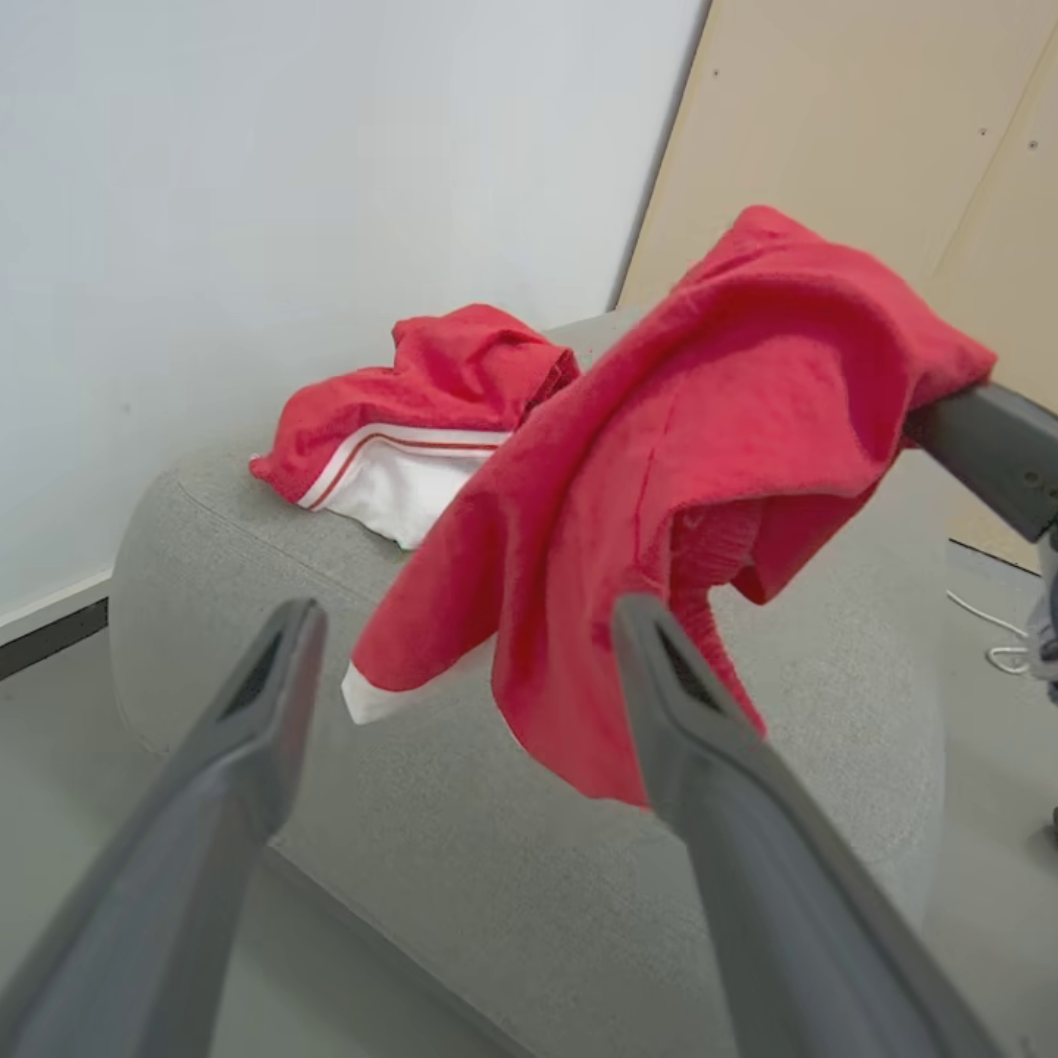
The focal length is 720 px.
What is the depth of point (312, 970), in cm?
55.4
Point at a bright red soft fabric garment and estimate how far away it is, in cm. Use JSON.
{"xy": [682, 475], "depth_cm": 15.2}
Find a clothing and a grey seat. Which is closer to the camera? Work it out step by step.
Clothing: pixel (388, 431), depth ≈ 44.1 cm
Grey seat: pixel (519, 883), depth ≈ 38.8 cm
Depths: 38.8 < 44.1
Answer: grey seat
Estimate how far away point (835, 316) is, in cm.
15.9
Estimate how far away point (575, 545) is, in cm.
16.4
